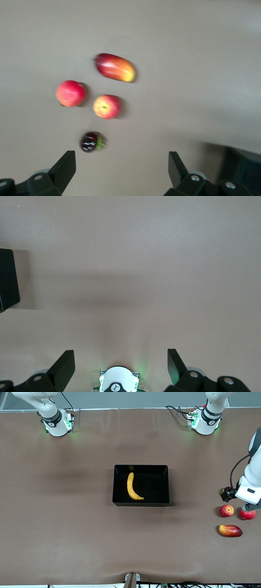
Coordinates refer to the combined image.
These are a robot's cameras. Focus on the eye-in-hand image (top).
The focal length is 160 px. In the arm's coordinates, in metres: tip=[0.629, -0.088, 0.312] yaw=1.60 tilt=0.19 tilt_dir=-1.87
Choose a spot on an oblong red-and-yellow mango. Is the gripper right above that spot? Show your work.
Oblong red-and-yellow mango: pixel (116, 67)
Going straight down, the gripper lands at: (146, 117)
Gap right in the image: about -0.075 m
Gap up in the image: about 0.141 m
Image right, in the arm's axes = (cos(yaw), sin(yaw)) = (cos(1.60), sin(1.60)) = (-0.029, 1.000)
Image up, in the arm's axes = (-sin(yaw), cos(yaw)) = (-1.000, -0.029)
Move = gap right * image right + gap up * image up = -0.075 * (-0.029, 1.000) + 0.141 * (-1.000, -0.029) = (-0.139, -0.079) m
Goal = tip + move = (0.629, -0.088) + (-0.139, -0.079) = (0.490, -0.167) m
Distance to move = sqrt((-0.139)^2 + (-0.079)^2) = 0.160 m
Lined up (within 0.02 m)? 0.160 >= 0.02, so no
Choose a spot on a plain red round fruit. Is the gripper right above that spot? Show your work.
Plain red round fruit: pixel (70, 93)
Going straight down, the gripper lands at: (146, 117)
Gap right in the image: about -0.210 m
Gap up in the image: about 0.076 m
Image right, in the arm's axes = (cos(yaw), sin(yaw)) = (cos(1.60), sin(1.60)) = (-0.029, 1.000)
Image up, in the arm's axes = (-sin(yaw), cos(yaw)) = (-1.000, -0.029)
Move = gap right * image right + gap up * image up = -0.210 * (-0.029, 1.000) + 0.076 * (-1.000, -0.029) = (-0.070, -0.212) m
Goal = tip + move = (0.629, -0.088) + (-0.070, -0.212) = (0.559, -0.300) m
Distance to move = sqrt((-0.070)^2 + (-0.212)^2) = 0.223 m
Lined up (within 0.02 m)? 0.223 >= 0.02, so no
